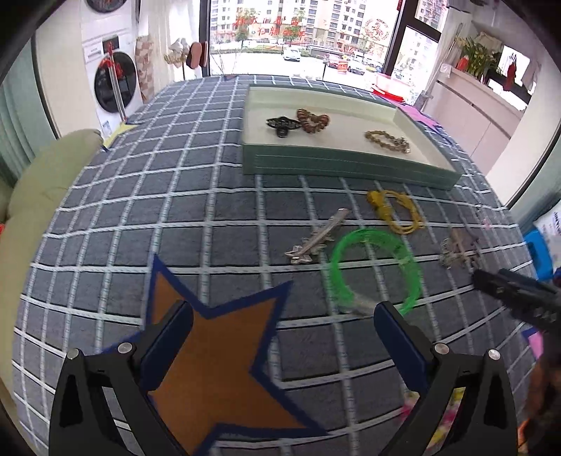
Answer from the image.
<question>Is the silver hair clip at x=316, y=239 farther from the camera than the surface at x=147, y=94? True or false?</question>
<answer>False.</answer>
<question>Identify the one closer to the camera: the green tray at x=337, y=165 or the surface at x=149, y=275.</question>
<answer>The surface at x=149, y=275.</answer>
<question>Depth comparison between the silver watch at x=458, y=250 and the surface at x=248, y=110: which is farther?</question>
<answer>The surface at x=248, y=110.</answer>
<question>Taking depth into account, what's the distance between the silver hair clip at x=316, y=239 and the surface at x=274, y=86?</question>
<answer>29.0 cm.</answer>
